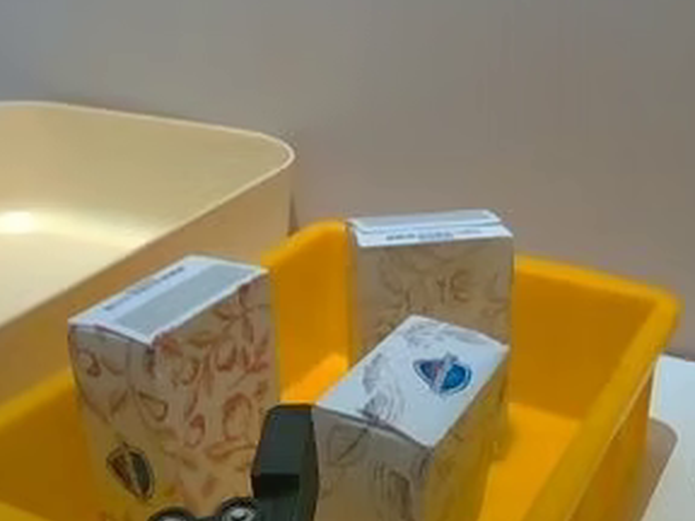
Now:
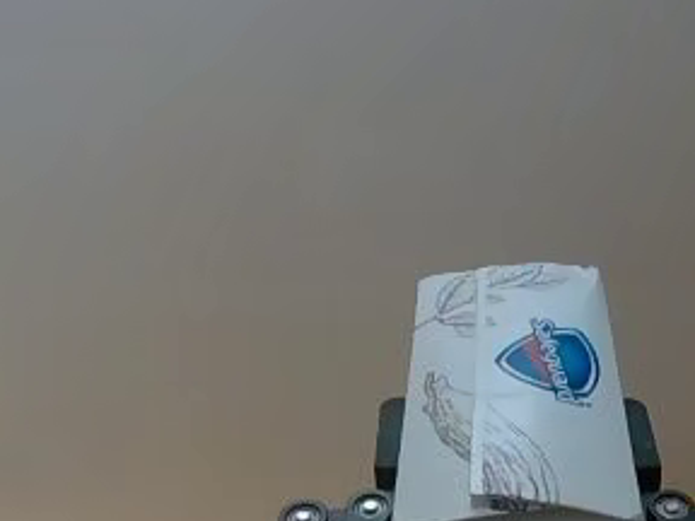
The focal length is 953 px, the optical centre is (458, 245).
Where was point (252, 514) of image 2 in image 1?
[590, 201]
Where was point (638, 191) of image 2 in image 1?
out of view
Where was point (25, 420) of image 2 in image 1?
[379, 102]
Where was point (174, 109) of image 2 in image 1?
out of view
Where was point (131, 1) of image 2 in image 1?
out of view
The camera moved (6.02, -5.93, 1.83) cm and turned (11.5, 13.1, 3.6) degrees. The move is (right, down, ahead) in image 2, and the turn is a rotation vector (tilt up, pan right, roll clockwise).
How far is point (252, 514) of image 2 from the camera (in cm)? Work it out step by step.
Match in image 1: (590, 201)
Lens distortion: small
Without the rotation = (590, 201) rotated by (-11.5, -13.1, -3.6) degrees = (374, 393)
Parallax in x = 374 - 252 = 122 px
Pixels from centre = 374 - 458 = -84 px
Depth = (focal length * move right - pixels from centre * move ahead) / parallax = (953 * 6.02 - (-84) * 1.83) / 122 = (5737.06 - (-153.72)) / 122 = 5890.78 / 122 = 48.3 cm
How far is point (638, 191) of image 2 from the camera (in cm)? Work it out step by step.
Match in image 1: out of view, so can't triangulate
Estimated depth ≈ 41.1 cm
